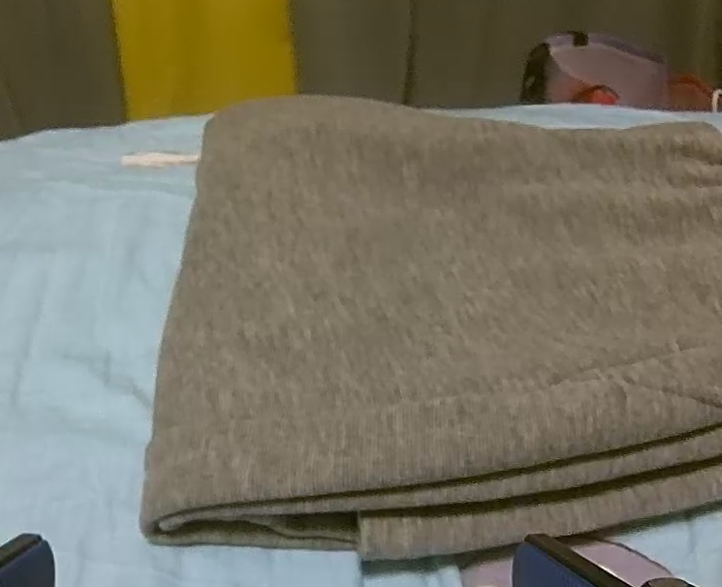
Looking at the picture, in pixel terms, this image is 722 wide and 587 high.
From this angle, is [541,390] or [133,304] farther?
[133,304]

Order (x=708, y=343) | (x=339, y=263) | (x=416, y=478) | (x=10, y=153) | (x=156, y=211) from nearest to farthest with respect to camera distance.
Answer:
1. (x=416, y=478)
2. (x=708, y=343)
3. (x=339, y=263)
4. (x=156, y=211)
5. (x=10, y=153)

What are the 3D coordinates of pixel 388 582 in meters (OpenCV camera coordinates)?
(0.011, 0.098, 0.235)

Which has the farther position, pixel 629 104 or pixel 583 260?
pixel 629 104

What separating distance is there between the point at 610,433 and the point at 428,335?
85 millimetres

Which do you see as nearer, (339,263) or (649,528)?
(649,528)

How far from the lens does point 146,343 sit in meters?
0.32

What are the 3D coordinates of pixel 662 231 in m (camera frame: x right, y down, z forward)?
(0.147, -0.032, 0.332)

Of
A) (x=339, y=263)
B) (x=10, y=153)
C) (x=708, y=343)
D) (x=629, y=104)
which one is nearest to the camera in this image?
(x=708, y=343)

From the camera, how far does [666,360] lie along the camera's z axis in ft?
0.81

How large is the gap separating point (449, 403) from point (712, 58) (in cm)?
137.4

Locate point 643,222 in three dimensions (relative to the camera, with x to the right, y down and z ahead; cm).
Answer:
(13.9, -3.7, 33.7)

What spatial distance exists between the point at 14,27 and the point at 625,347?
103.2cm

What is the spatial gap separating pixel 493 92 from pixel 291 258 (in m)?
1.08

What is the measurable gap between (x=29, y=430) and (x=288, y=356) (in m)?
0.11

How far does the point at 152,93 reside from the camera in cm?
111.8

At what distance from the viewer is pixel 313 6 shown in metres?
1.07

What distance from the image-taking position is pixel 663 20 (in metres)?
1.26

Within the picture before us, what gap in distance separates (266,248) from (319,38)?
34.62 inches

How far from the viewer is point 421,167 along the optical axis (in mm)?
361

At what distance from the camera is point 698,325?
0.27 meters

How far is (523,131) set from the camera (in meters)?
0.38

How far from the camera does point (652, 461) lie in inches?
9.40
